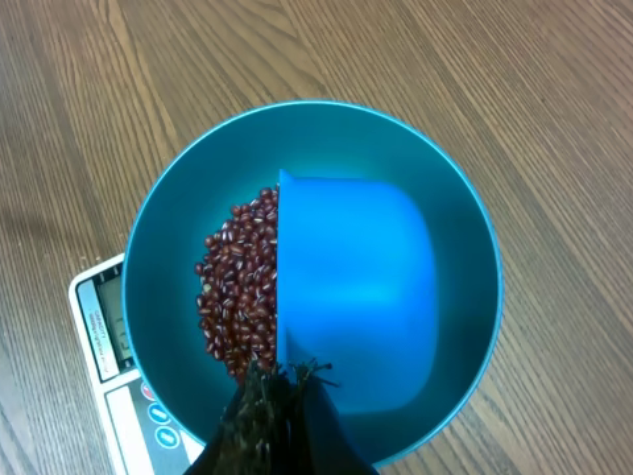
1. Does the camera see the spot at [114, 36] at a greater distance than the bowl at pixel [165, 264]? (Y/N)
Y
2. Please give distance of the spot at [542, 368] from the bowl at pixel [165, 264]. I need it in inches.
9.2 inches
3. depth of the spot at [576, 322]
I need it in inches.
11.0 inches
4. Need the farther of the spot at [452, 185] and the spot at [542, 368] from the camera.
the spot at [542, 368]
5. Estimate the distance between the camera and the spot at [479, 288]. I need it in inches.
7.6 inches
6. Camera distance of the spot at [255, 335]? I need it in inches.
8.7 inches
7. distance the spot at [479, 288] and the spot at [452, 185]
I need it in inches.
1.9 inches
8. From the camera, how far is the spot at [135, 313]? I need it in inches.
7.4 inches
